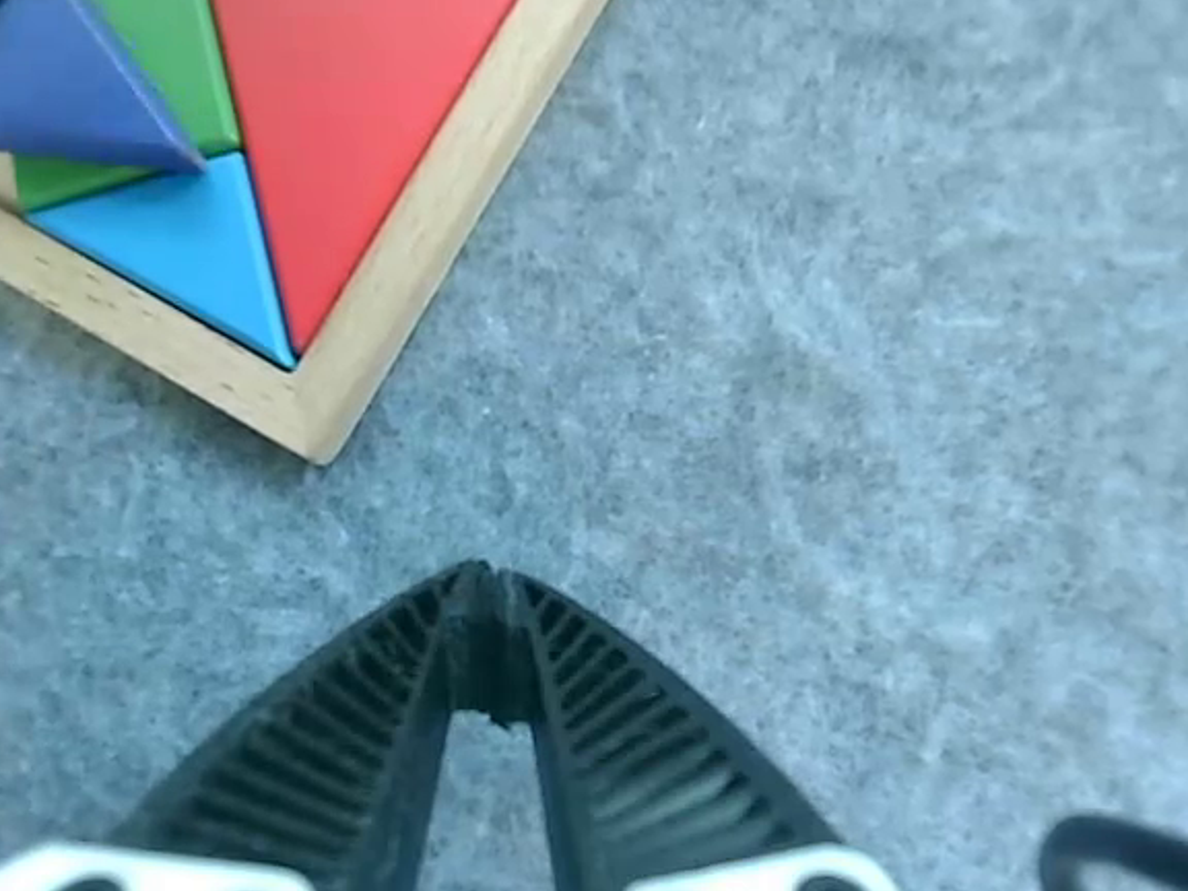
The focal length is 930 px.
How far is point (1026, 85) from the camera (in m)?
0.142
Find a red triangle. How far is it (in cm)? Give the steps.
Position in the image: (359, 21)
Opposite edges: (214, 5), (432, 136)
Size in the image = √((432 − 214)² + (136 − 5)²) = 254 px
Actual size ≈ 3.9 cm
Depth = focal length × actual size / size in the image = 930 × 3.9 / 254 = 14.3 cm
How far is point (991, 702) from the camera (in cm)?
13.0
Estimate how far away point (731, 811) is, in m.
0.084
